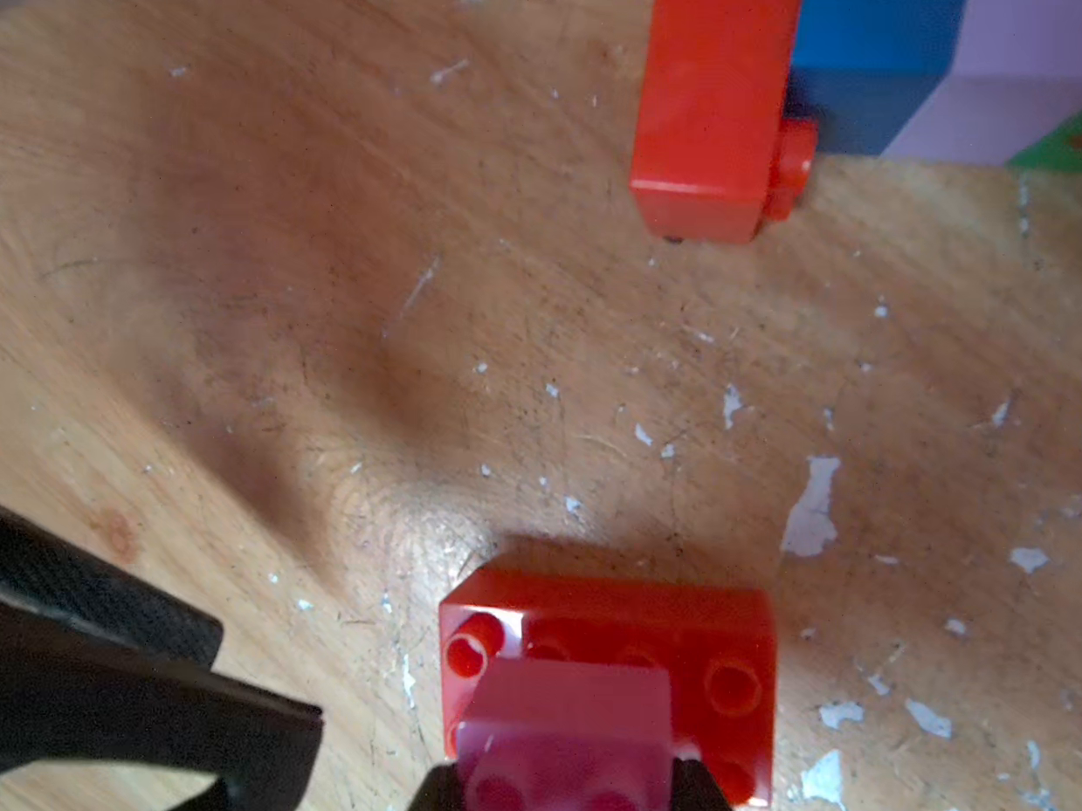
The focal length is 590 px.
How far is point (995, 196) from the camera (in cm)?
10.2
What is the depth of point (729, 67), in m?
0.079
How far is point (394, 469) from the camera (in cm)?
13.7
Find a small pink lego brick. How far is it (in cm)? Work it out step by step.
Location: (564, 737)
Endpoints: (464, 800), (669, 809)
Span in the image = √((669 − 464)² + (809 − 800)²) = 205 px
Actual span ≈ 2.8 cm
Depth = focal length × actual span ÷ span in the image = 590 × 2.8 ÷ 205 = 8.1 cm
